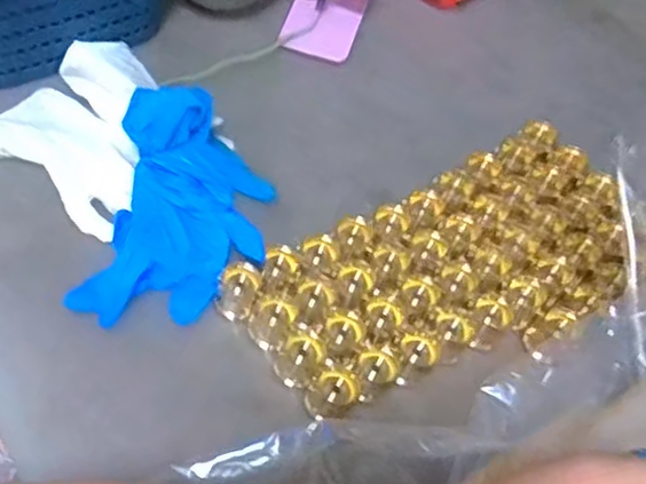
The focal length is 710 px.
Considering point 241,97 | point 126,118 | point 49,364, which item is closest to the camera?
point 49,364

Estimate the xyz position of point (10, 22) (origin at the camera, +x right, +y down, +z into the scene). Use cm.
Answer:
(-24.5, -17.2, 53.4)

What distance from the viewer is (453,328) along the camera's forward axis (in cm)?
49.9

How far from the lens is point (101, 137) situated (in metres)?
0.53

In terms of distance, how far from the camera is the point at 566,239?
0.56 m

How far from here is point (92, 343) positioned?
1.480 ft

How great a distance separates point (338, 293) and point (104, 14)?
30.5 cm

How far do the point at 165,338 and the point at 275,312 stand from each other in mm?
76

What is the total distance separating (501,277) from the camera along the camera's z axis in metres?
0.53

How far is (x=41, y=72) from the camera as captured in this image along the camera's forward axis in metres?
0.57

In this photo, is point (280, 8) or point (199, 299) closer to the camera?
point (199, 299)

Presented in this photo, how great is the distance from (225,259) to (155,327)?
69mm

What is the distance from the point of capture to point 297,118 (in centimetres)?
63.9

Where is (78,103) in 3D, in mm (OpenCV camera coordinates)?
(-195, -110, 546)

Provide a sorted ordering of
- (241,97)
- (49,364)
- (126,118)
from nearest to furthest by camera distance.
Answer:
(49,364)
(126,118)
(241,97)

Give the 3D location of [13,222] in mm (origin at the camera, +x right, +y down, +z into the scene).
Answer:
(-225, -15, 487)

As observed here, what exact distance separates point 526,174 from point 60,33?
1.271 ft

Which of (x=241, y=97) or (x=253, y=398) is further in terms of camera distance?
(x=241, y=97)

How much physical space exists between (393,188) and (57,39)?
0.30 m

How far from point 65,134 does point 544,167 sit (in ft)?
1.23

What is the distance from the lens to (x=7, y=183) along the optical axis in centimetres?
50.3

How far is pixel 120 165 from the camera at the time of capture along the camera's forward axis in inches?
20.71
